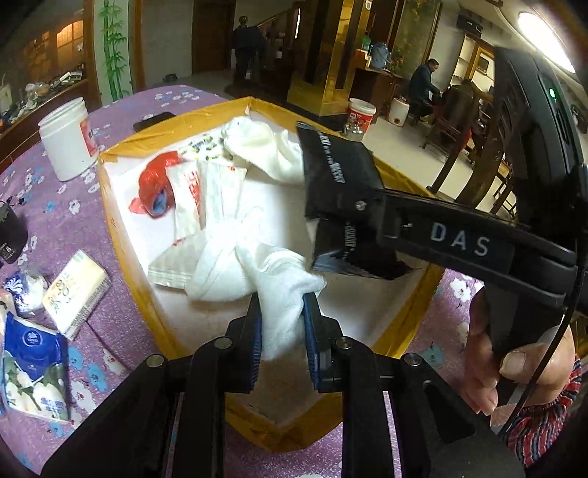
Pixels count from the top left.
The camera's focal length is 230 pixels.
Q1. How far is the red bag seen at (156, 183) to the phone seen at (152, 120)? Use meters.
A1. 0.261 meters

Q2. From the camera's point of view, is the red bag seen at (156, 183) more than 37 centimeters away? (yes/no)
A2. no

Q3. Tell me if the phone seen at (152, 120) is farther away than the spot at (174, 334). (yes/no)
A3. yes

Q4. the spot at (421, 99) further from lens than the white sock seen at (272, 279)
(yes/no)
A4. yes

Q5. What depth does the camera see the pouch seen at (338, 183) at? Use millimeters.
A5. 127 millimeters

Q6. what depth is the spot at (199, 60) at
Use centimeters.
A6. 324.8 centimeters

